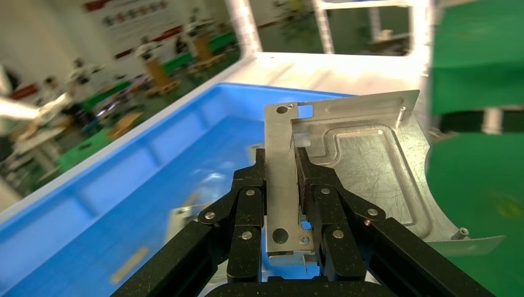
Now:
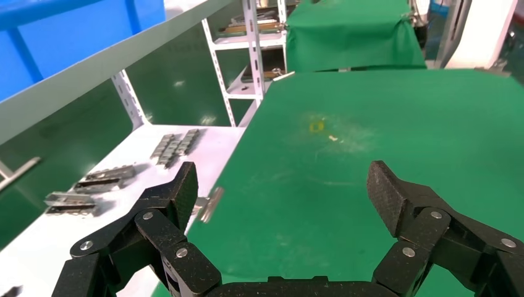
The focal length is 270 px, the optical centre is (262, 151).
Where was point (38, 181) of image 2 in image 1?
hidden
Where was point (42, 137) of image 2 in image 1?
hidden
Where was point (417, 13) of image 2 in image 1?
out of view
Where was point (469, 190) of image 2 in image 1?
out of view
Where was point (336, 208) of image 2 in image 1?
out of view
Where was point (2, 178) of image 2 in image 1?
hidden
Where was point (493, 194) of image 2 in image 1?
out of view
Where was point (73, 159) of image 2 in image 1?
hidden
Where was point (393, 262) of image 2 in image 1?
on the gripper
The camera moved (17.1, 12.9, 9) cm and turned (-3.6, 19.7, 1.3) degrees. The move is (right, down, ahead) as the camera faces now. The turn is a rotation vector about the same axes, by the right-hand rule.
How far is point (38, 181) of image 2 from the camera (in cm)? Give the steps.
Match in image 1: hidden, so can't triangulate
Depth ≈ 211.8 cm
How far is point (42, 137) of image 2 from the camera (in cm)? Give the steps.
Match in image 1: hidden, so can't triangulate
Depth ≈ 263.8 cm
